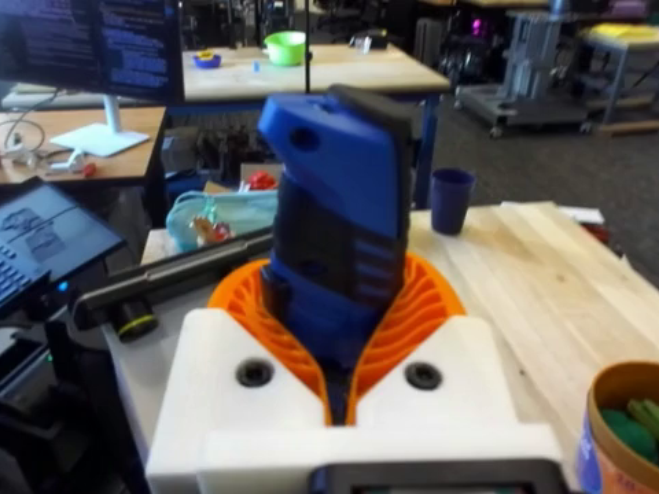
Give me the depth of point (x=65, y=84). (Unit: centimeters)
Roughly 138.9 centimeters.

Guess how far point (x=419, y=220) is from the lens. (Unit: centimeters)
95.2 centimeters.

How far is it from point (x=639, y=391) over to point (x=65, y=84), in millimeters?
1498 millimeters or so.

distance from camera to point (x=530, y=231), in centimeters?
It's 92.0 centimeters away.

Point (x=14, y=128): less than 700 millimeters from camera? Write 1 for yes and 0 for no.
0

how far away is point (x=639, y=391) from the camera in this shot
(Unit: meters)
I'd estimate 0.492 meters.

